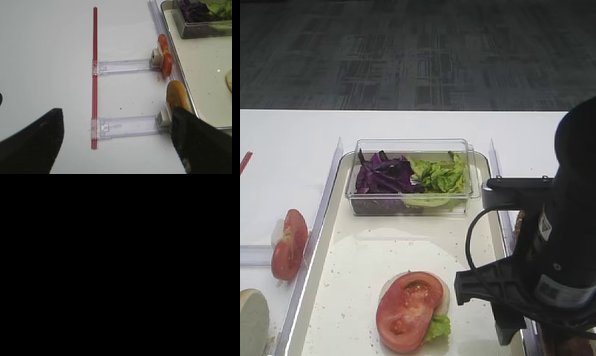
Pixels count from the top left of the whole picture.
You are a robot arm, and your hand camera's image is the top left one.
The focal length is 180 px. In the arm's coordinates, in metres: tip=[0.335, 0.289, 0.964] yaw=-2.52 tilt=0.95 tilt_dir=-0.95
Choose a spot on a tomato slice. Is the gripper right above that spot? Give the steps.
Tomato slice: pixel (165, 59)
Where the gripper would land: (116, 163)
Gap right in the image ≈ 0.092 m
Gap up in the image ≈ 0.166 m
Image right, in the arm's axes = (cos(yaw), sin(yaw)) = (cos(-2.52), sin(-2.52)) = (-0.813, -0.582)
Image up, in the arm's axes = (-sin(yaw), cos(yaw)) = (0.582, -0.813)
Move = gap right × image right + gap up × image up = 0.092 × (-0.813, -0.582) + 0.166 × (0.582, -0.813) = (0.022, -0.189) m
Target = tip + move = (0.335, 0.289) + (0.022, -0.189) = (0.357, 0.100) m
Length of the move = √(0.022² + (-0.189)²) = 0.190 m
Lined up (within 0.02 m)? 0.190 ≥ 0.02, so no
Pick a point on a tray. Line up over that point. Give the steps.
Tray: pixel (203, 72)
Where the gripper would land: (116, 163)
Gap right in the image ≈ 0.180 m
Gap up in the image ≈ 0.167 m
Image right, in the arm's axes = (cos(yaw), sin(yaw)) = (cos(-2.52), sin(-2.52)) = (-0.813, -0.582)
Image up, in the arm's axes = (-sin(yaw), cos(yaw)) = (0.582, -0.813)
Move = gap right × image right + gap up × image up = 0.180 × (-0.813, -0.582) + 0.167 × (0.582, -0.813) = (-0.049, -0.241) m
Target = tip + move = (0.335, 0.289) + (-0.049, -0.241) = (0.286, 0.048) m
Length of the move = √((-0.049)² + (-0.241)²) = 0.246 m
Lined up before the move (within 0.02 m)? 0.246 ≥ 0.02, so no
